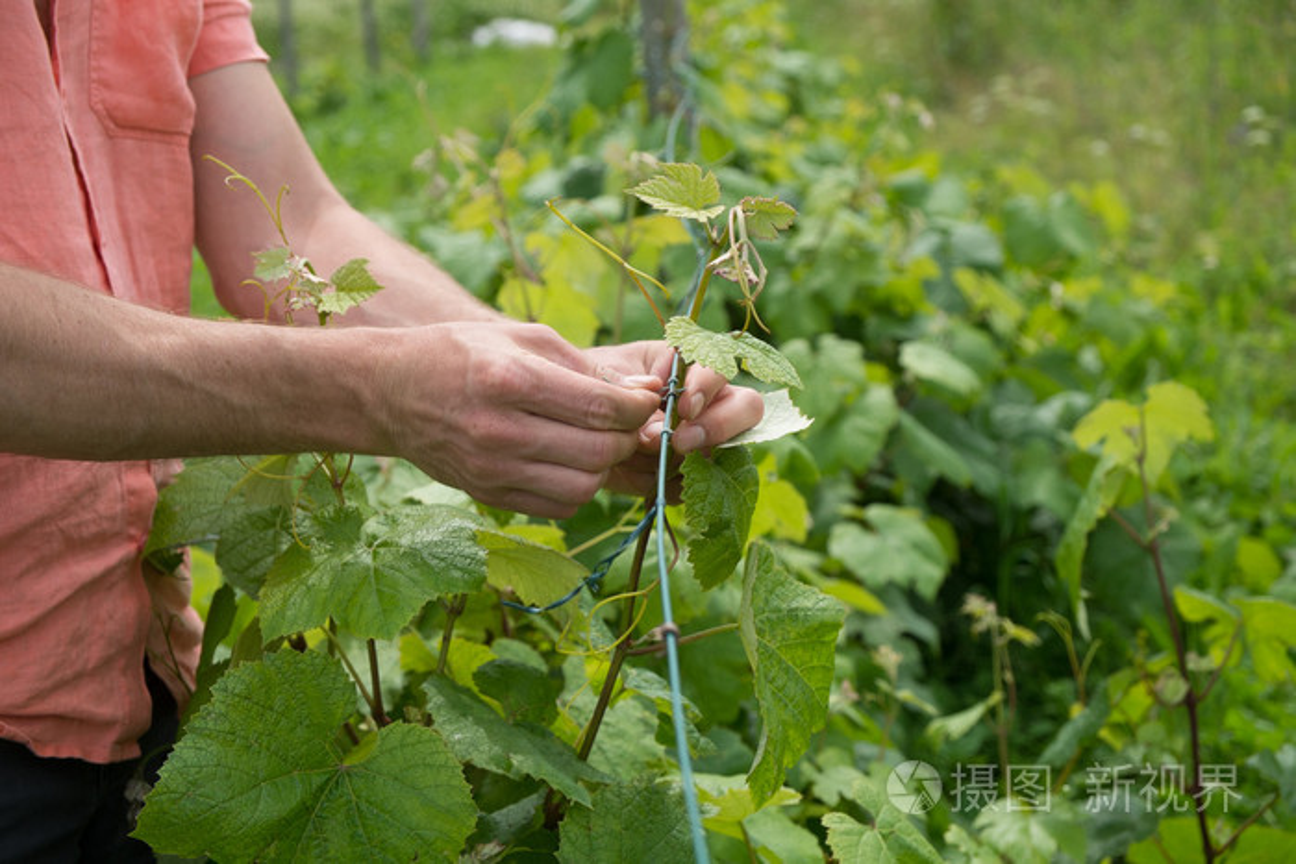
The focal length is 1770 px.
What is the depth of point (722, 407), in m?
0.927
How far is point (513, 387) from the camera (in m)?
0.852
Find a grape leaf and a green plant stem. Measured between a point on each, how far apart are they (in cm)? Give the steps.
Grape leaf: at (785, 663), depth ≈ 91.0 cm
Green plant stem: at (617, 652), depth ≈ 95.2 cm
Gap in the image plane ≈ 8.7 cm
Depth gap = 95.2 − 91.0 = 4.2 cm
Distance = √(gap in the image plane² + depth gap²) = √(8.7² + 4.2²) = 9.7 cm
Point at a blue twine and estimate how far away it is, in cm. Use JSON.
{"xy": [595, 574], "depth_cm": 92.8}
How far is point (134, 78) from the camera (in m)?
1.009
